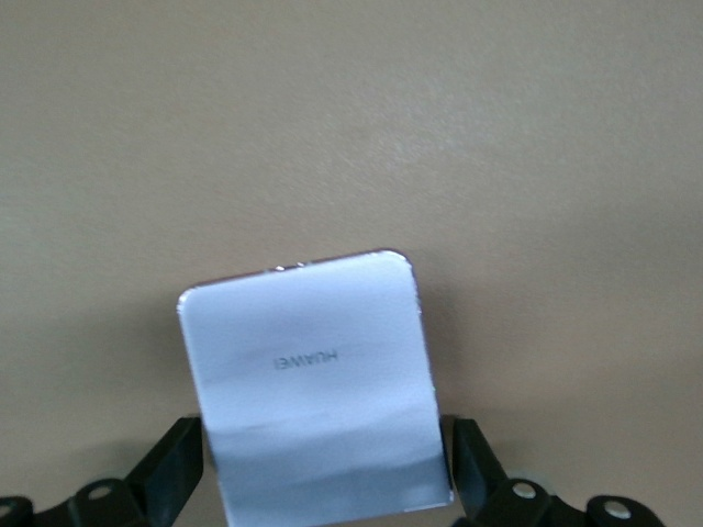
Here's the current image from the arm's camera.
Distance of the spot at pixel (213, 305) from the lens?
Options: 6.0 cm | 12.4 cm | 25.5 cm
12.4 cm

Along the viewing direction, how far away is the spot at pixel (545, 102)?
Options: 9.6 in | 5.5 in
5.5 in

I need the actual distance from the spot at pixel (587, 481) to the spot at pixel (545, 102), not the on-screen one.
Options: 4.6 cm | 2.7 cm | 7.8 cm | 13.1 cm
13.1 cm

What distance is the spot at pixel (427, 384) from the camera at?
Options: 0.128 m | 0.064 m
0.128 m

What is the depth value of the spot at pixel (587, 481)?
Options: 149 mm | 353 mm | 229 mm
149 mm

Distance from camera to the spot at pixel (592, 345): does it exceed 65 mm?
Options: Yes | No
Yes

